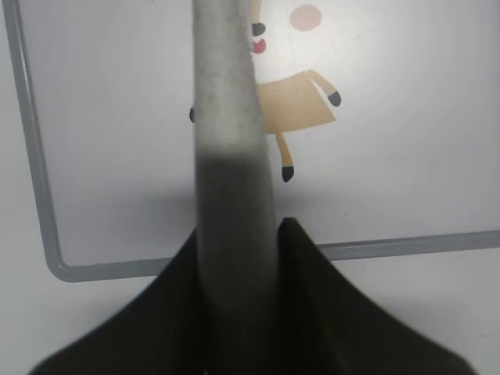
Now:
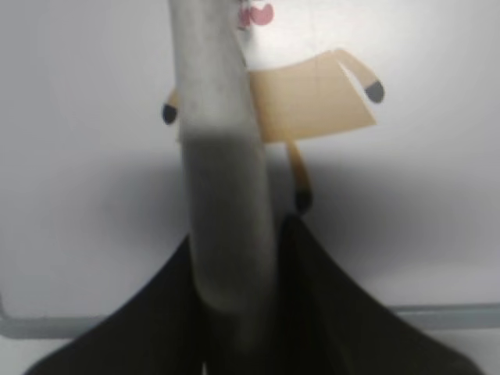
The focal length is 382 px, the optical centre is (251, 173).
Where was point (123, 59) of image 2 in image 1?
[161, 75]
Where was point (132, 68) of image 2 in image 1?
[167, 81]
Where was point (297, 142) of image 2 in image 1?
[283, 133]
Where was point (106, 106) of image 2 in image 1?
[148, 108]
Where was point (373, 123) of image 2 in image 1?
[334, 119]
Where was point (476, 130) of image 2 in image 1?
[401, 124]
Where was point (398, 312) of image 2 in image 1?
[353, 251]
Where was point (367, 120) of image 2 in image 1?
[330, 118]
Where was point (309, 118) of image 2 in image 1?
[291, 116]
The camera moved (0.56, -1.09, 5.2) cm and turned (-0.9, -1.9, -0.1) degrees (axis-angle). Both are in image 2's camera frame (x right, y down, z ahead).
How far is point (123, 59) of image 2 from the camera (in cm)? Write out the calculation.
Match in image 1: (161, 75)
Lens distortion: small
Corrected for the turn = (161, 75) rotated by (0.9, 1.9, 0.1) degrees = (174, 69)
Disparity in x = 174 - 123 = 51 px
Pixels from centre = 174 - 251 = -77 px
Depth = (focal length * move right - pixels from centre * move ahead) / disparity = (382 * 0.56 - (-77) * 5.2) / 51 = (213.92 - (-400.4)) / 51 = 614.32 / 51 = 12.0 cm
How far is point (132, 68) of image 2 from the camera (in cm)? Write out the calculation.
Match in image 1: (167, 81)
Lens distortion: small
Corrected for the turn = (167, 81) rotated by (0.9, 1.9, 0.1) degrees = (180, 75)
Disparity in x = 180 - 132 = 48 px
Pixels from centre = 180 - 251 = -71 px
Depth = (focal length * move right - pixels from centre * move ahead) / disparity = (382 * 0.56 - (-71) * 5.2) / 48 = (213.92 - (-369.2)) / 48 = 583.12 / 48 = 12.1 cm
